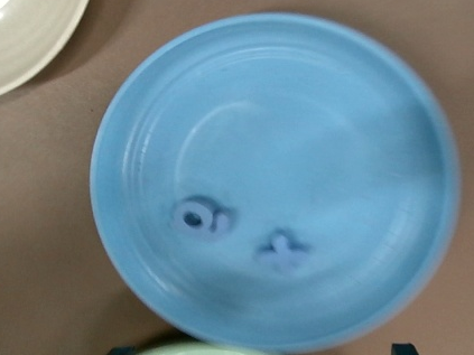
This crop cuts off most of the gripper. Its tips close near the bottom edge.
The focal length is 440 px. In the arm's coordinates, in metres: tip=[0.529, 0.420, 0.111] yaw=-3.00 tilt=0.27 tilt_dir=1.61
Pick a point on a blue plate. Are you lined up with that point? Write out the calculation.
Blue plate: at (276, 170)
Where the gripper would land: (277, 226)
Offset right in the image ≈ 0.000 m
Offset up in the image ≈ 0.035 m
Image right, in the arm's axes = (cos(yaw), sin(yaw)) = (cos(-3.00), sin(-3.00)) = (-0.990, -0.141)
Image up, in the arm's axes = (-sin(yaw), cos(yaw)) = (0.141, -0.990)
Move = offset right · image right + offset up · image up = 0.000 · (-0.990, -0.141) + 0.035 · (0.141, -0.990) = (0.005, -0.035) m
Target = tip + move = (0.529, 0.420) + (0.005, -0.035) = (0.534, 0.385) m
Length of the move = √(0.005² + (-0.035)²) = 0.035 m
Lined up (within 0.02 m)? 0.035 ≥ 0.02, so no
